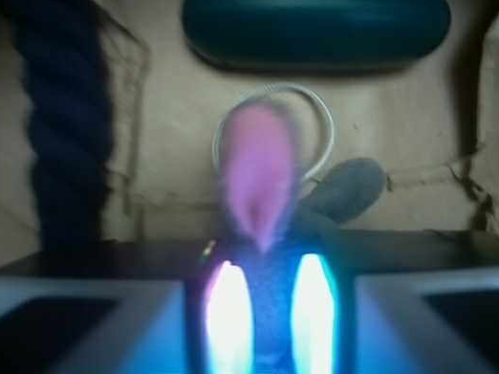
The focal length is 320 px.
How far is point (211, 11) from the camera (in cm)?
7.2
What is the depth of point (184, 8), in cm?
7.5
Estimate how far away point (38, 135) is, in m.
0.065
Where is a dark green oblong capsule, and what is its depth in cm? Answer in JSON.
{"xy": [314, 15], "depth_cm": 7.3}
